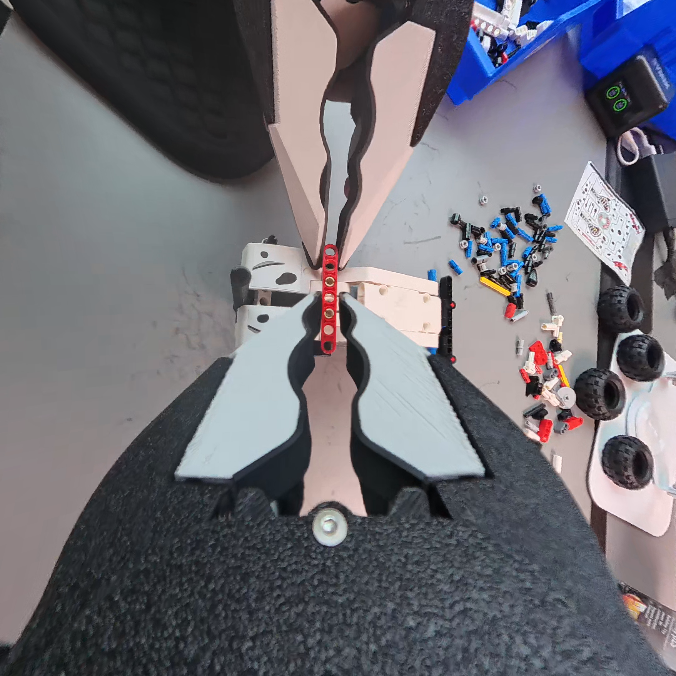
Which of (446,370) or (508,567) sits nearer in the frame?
(508,567)

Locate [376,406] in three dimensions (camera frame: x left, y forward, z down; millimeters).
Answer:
(-10, 80, 17)

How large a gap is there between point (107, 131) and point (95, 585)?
0.253 m

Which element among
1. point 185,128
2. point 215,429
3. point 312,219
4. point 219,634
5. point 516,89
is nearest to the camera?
point 219,634

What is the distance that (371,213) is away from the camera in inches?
5.84

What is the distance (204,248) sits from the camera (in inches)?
8.41

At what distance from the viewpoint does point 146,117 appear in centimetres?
19.1

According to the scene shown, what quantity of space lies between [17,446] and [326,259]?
19.8 cm

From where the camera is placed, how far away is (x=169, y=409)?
7.8 cm

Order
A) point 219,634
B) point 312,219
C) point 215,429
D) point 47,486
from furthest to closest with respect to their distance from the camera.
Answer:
1. point 47,486
2. point 312,219
3. point 215,429
4. point 219,634

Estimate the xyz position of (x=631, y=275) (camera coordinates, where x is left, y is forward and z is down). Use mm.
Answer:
(-391, 417, -85)

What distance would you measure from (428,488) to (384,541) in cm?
1.7

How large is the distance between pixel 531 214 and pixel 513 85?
155mm

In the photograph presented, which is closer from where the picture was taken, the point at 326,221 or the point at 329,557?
the point at 329,557

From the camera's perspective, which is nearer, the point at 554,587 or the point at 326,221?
the point at 554,587

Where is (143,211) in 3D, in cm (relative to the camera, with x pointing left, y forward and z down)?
(12.9, 20.0, -8.4)

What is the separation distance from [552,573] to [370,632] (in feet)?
0.103

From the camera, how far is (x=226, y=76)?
0.207 meters

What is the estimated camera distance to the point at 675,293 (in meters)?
0.456

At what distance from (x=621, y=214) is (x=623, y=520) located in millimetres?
380

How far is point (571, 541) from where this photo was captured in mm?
56

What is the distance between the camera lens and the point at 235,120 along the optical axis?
0.683 ft

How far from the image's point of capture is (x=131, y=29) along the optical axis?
0.185m
